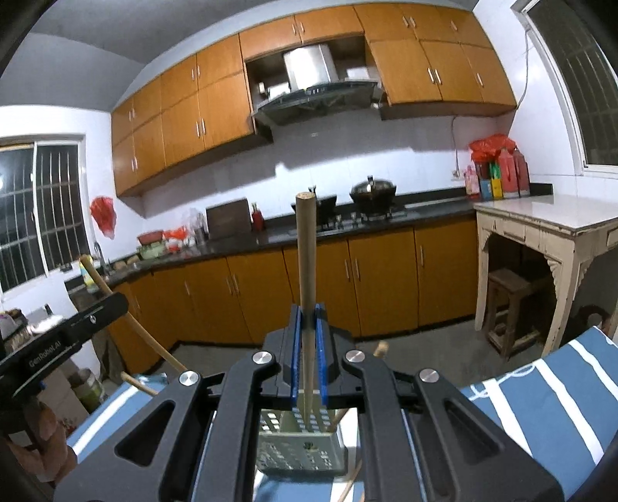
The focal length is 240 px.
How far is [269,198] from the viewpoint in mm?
1921

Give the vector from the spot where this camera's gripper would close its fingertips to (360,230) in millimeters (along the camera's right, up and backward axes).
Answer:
(282, 146, -1155)

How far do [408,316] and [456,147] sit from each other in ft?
4.58

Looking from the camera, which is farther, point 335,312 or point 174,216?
point 174,216

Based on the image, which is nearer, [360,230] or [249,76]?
[360,230]

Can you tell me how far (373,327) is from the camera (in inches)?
56.56

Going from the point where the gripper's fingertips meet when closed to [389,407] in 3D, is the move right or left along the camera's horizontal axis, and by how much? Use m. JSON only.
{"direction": "right", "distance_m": 0.020}

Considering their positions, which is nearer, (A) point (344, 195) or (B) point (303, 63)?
(B) point (303, 63)

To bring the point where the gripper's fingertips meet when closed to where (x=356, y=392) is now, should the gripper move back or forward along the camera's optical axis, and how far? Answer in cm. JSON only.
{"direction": "back", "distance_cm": 6.5}

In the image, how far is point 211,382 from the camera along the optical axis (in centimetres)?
6.8

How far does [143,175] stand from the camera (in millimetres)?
1680

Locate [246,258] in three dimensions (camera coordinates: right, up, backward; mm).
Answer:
(-386, -50, -1443)

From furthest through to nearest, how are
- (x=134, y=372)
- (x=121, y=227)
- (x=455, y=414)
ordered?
(x=121, y=227) → (x=134, y=372) → (x=455, y=414)

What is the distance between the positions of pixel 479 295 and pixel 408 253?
556 mm

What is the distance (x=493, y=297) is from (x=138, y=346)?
2.35 metres

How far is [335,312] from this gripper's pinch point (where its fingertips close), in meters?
1.37

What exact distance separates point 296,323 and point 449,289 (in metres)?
1.48

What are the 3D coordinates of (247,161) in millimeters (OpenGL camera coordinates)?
(-517, 753, -1882)

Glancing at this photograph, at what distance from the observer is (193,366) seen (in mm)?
1480

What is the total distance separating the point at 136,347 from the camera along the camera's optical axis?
1.31 meters

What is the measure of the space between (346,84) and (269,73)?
32.04 inches

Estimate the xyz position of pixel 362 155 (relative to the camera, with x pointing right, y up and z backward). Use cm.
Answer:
(41.9, 73.8, -171.2)

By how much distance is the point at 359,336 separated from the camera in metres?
1.47

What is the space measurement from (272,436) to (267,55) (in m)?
1.99

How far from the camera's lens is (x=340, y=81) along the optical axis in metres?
1.19

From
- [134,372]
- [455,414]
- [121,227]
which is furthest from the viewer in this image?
[121,227]

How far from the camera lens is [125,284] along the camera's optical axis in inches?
53.07
